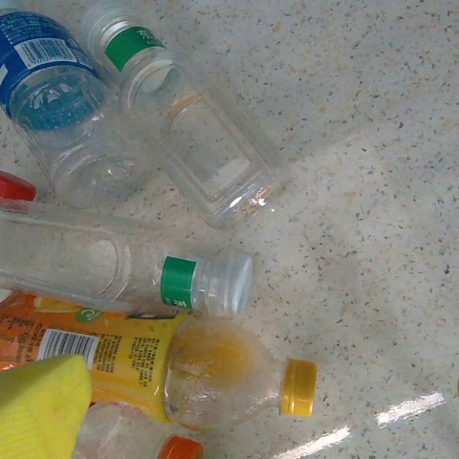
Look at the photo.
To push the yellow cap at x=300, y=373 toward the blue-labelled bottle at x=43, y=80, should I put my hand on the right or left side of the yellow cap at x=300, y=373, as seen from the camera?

right

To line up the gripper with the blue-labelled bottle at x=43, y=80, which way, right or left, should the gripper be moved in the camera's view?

left

